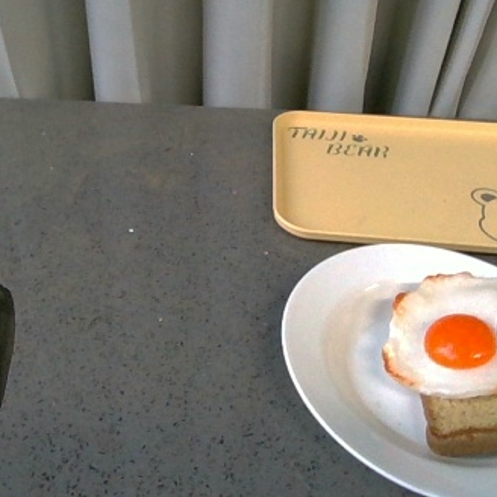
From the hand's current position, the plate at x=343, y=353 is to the right.
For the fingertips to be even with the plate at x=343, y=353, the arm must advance 20.9 cm.
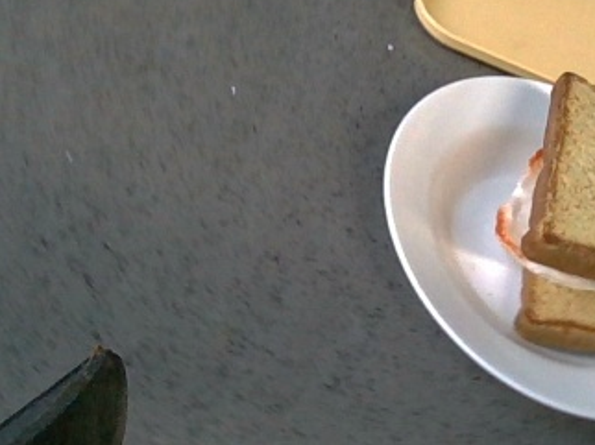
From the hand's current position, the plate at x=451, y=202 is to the right.
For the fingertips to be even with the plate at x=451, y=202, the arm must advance 26.0 cm.
